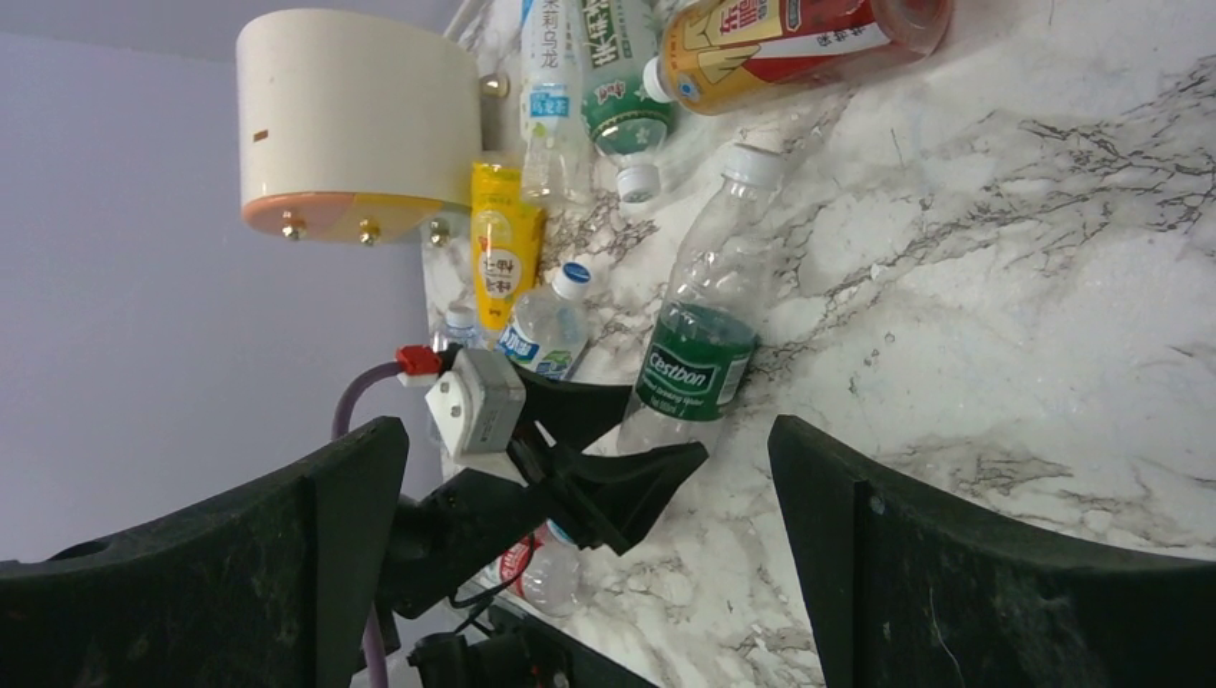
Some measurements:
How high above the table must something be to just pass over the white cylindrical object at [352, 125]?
24.5 cm
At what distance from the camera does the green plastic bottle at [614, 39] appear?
43.0 cm
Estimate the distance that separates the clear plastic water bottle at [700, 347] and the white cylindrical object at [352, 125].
38.6 cm
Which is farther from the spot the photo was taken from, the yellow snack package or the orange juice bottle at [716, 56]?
The yellow snack package
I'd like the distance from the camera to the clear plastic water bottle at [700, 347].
37.9 cm
